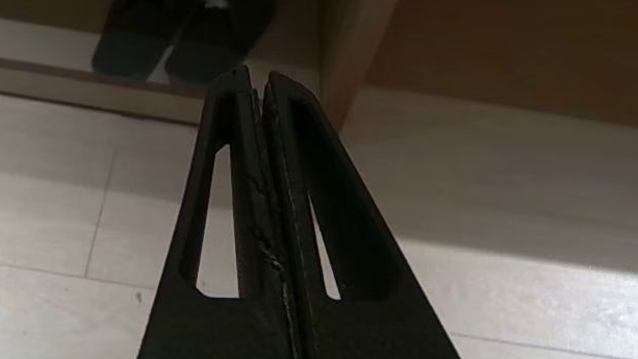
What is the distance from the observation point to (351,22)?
2.684 ft

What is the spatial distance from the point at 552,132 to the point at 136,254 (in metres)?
0.67

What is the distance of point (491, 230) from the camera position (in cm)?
97.1

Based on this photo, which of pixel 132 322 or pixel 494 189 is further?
pixel 494 189

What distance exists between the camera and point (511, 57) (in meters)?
1.18

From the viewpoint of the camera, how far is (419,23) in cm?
117.4

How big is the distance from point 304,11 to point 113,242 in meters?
0.46

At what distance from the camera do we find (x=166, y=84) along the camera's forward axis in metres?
0.87

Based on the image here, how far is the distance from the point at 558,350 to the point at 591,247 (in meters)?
0.18

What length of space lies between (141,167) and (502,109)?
57.9 centimetres

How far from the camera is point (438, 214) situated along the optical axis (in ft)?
3.16

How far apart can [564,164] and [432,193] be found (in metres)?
0.23

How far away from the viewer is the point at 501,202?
39.54 inches

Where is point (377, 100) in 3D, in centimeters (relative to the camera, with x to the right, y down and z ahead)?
(8.5, -12.4, 105.5)

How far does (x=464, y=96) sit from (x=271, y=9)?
1.120 feet

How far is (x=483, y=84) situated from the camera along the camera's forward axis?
1.13 meters

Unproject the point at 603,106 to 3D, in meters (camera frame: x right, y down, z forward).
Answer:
(0.454, -0.123, 1.170)

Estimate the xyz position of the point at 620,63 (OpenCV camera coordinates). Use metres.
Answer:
(0.515, -0.205, 1.244)

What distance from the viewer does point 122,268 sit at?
79.3 cm
